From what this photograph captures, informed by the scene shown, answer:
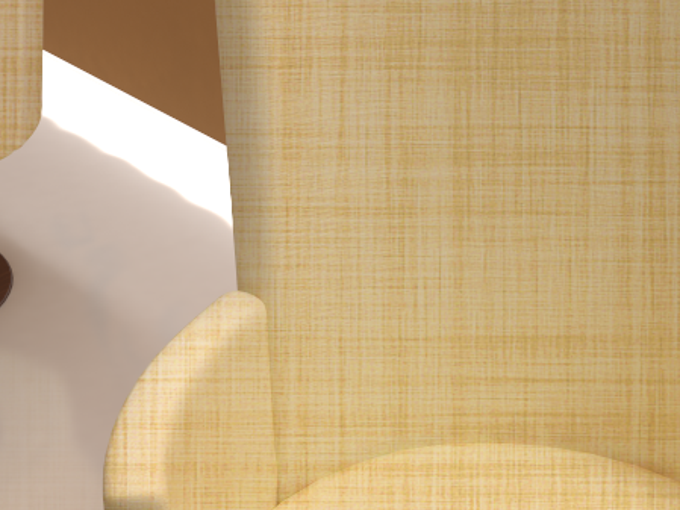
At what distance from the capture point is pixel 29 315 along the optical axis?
252 centimetres

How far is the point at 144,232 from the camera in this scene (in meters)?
2.82

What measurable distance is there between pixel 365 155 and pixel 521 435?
14.3 inches

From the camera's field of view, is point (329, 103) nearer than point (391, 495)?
Yes

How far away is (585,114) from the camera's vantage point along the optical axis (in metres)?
1.29

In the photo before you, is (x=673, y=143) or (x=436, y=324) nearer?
(x=673, y=143)

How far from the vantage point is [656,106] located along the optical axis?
1.27 metres

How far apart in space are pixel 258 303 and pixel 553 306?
0.31m

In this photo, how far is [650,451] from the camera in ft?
4.55

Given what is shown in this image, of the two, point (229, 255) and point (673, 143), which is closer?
point (673, 143)

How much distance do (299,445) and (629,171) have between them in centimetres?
42

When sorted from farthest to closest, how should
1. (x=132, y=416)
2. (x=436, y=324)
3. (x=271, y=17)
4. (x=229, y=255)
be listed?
1. (x=229, y=255)
2. (x=436, y=324)
3. (x=271, y=17)
4. (x=132, y=416)

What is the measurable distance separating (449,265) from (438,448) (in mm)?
202

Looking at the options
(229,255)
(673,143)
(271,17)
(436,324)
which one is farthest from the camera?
(229,255)

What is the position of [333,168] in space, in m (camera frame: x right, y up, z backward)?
(-0.01, 0.08, -1.26)

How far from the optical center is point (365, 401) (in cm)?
137

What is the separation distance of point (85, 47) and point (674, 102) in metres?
2.30

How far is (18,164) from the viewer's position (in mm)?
3115

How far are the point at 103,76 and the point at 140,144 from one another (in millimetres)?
214

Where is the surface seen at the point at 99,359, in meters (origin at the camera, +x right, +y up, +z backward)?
(-0.43, -0.19, -2.39)

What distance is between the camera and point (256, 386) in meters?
1.26

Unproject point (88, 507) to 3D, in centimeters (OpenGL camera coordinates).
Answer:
(-39, -39, -203)

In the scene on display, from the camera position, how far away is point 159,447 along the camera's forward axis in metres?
1.06
